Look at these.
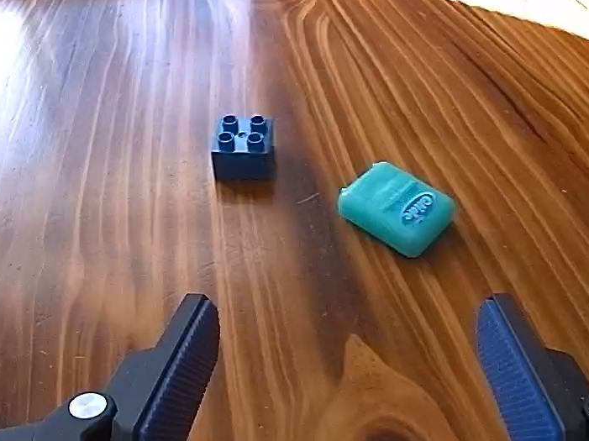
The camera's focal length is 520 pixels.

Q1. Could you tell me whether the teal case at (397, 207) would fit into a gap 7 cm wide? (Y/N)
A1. Y

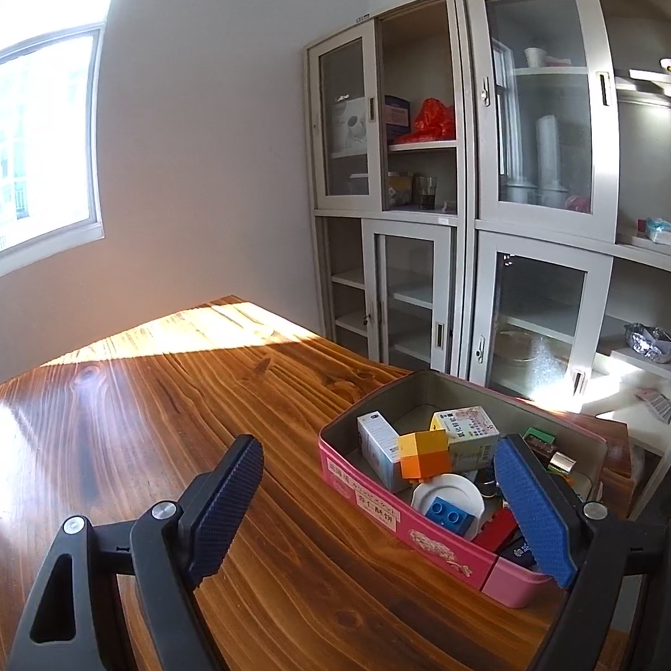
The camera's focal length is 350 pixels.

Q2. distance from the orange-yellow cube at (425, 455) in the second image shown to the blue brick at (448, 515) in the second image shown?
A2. Roughly 5.4 cm in a straight line.

